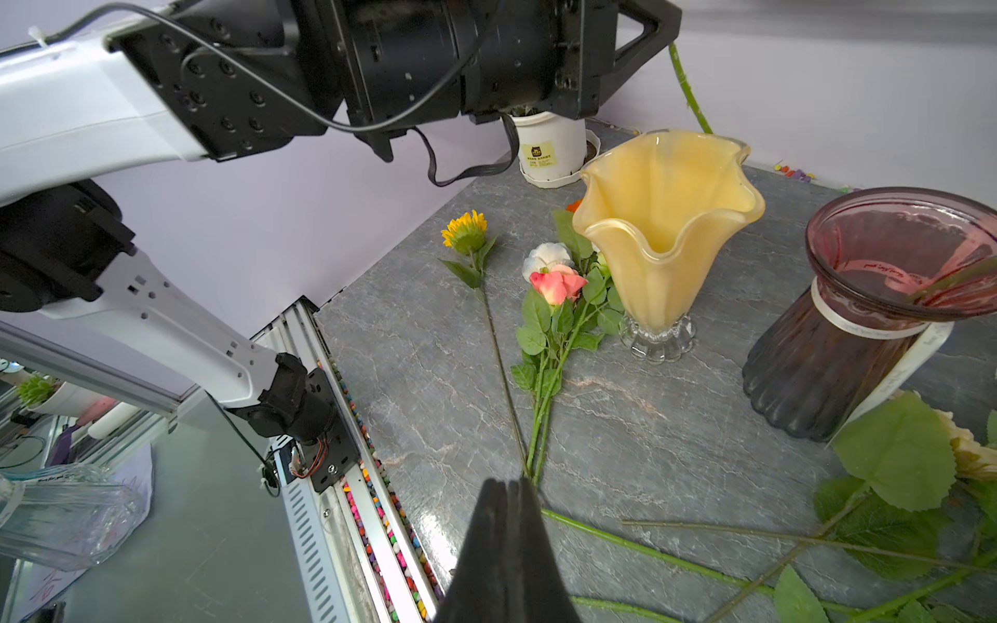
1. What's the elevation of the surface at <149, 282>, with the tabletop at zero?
302mm
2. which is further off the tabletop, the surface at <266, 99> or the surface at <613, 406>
the surface at <266, 99>
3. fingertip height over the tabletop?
330mm
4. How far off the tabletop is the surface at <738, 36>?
162mm
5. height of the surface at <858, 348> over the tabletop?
146mm
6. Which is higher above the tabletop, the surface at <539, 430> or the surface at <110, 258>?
the surface at <110, 258>
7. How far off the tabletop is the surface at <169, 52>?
420mm
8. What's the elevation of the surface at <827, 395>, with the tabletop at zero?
89mm
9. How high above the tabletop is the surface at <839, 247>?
191mm
